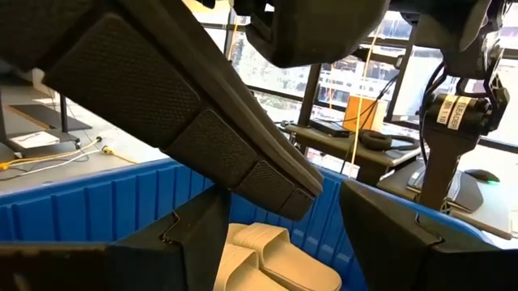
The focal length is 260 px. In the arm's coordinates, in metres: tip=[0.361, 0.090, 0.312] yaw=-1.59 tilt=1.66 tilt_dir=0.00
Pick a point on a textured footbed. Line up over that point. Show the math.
Textured footbed: pixel (128, 56)
Where the gripper would land: (285, 193)
Error right in the picture ≈ -0.051 m
Error up in the picture ≈ -0.037 m (measured parallel to the ground, though from here the point appears above the landing spot)
Picture right, in the arm's axes = (cos(yaw), sin(yaw)) = (cos(-1.59), sin(-1.59)) = (-0.019, -1.000)
Picture up, in the arm's axes = (-sin(yaw), cos(yaw)) = (1.000, -0.019)
Move = error right × picture right + error up × picture up = -0.051 × (-0.019, -1.000) + (-0.037) × (1.000, -0.019) = (-0.036, 0.052) m
Target = tip + move = (0.361, 0.090) + (-0.036, 0.052) = (0.325, 0.142) m
Length of the move = √((-0.036)² + 0.052²) = 0.063 m
Lined up already (within 0.02 m)? 0.063 ≥ 0.02, so no
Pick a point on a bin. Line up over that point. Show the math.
Bin: pixel (91, 208)
Where the gripper would land: (285, 193)
Error right in the picture ≈ -0.190 m
Error up in the picture ≈ 0.182 m (measured parallel to the ground, though from here the point appears below the landing spot)
Picture right, in the arm's axes = (cos(yaw), sin(yaw)) = (cos(-1.59), sin(-1.59)) = (-0.019, -1.000)
Picture up, in the arm's axes = (-sin(yaw), cos(yaw)) = (1.000, -0.019)
Move = error right × picture right + error up × picture up = -0.190 × (-0.019, -1.000) + 0.182 × (1.000, -0.019) = (0.186, 0.187) m
Target = tip + move = (0.361, 0.090) + (0.186, 0.187) = (0.547, 0.277) m
Length of the move = √(0.186² + 0.187²) = 0.264 m
Lined up already (within 0.02 m)? 0.264 ≥ 0.02, so no
